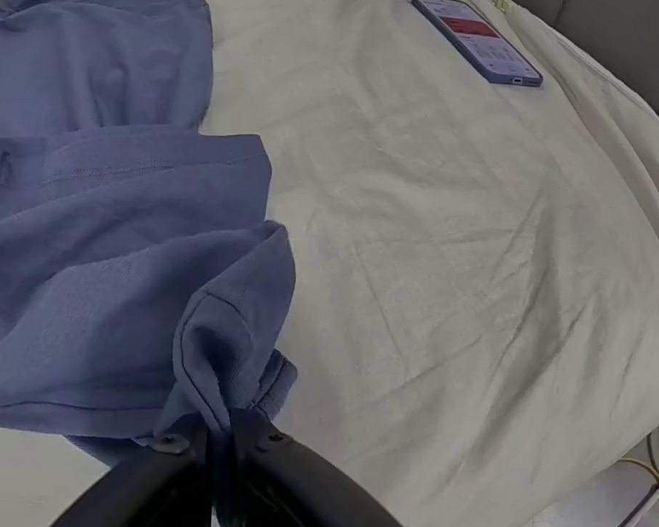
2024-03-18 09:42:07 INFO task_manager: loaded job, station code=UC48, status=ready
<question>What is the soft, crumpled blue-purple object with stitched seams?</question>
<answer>A piece of clothing</answer>
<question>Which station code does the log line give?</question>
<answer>UC48</answer>
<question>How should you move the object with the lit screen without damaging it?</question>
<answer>Grip it gently by its edges, avoid pressing on the screen, and set it down softly.</answer>
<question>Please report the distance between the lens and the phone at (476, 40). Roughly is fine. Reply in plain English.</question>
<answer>From the lens, the phone at (476, 40) is about 371 mm away.</answer>
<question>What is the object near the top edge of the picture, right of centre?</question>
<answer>It is a phone lying face up.</answer>
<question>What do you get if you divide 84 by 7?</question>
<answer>Dividing 84 by 7 gives 12.</answer>
